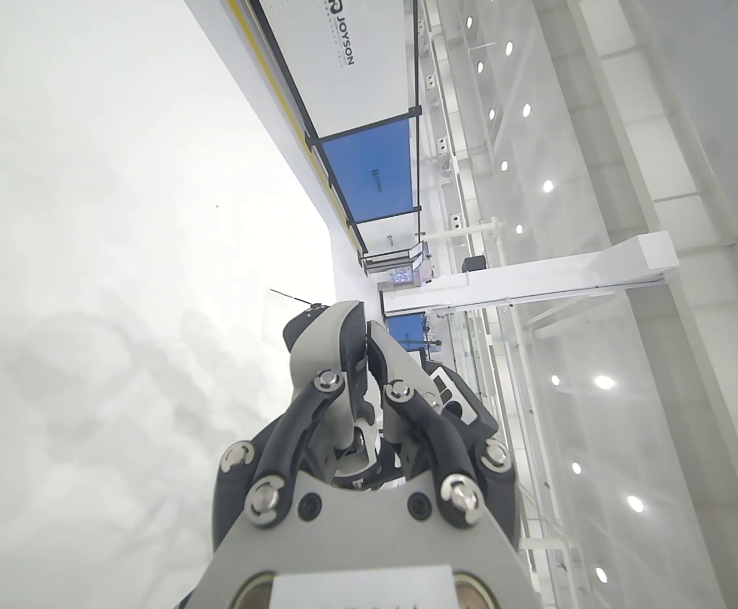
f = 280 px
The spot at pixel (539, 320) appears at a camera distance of 4.14 metres.
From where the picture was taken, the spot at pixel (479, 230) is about 4.19 metres away.
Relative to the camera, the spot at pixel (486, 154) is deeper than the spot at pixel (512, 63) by 0.80 metres.
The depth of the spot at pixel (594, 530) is 3.19 metres.
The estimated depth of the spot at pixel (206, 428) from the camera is 0.24 metres.
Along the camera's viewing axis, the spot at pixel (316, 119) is 2.09 metres out.
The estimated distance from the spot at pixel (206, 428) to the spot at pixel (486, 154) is 5.72 metres.
